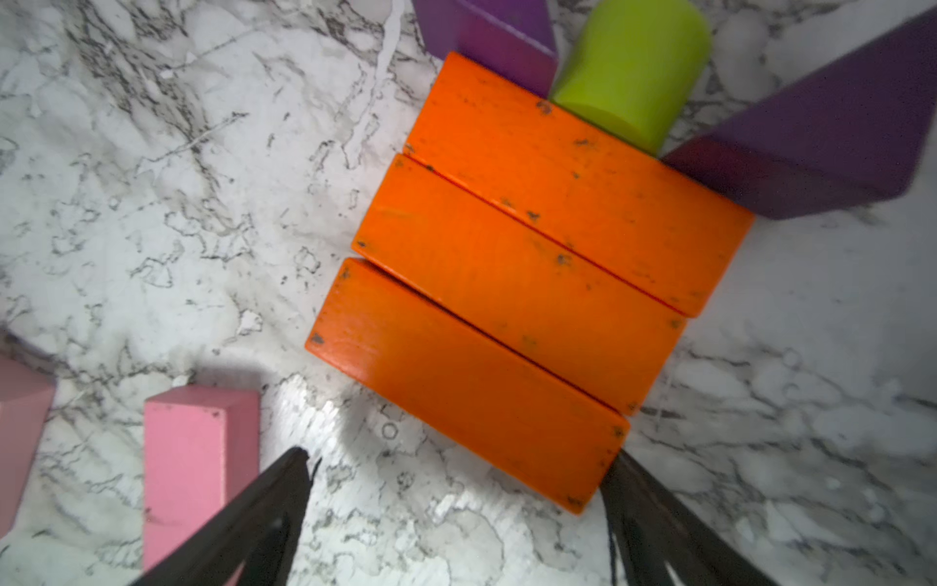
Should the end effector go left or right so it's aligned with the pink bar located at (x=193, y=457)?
left
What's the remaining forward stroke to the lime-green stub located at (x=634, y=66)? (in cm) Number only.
3.4
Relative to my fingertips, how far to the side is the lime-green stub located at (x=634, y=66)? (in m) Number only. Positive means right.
+0.043
